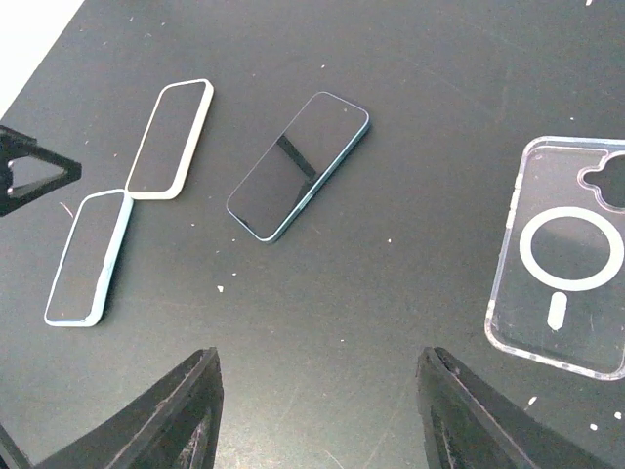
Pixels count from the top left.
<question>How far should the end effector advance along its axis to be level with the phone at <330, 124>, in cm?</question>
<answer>28.7</answer>
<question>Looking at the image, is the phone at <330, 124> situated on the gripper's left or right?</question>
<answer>right</answer>
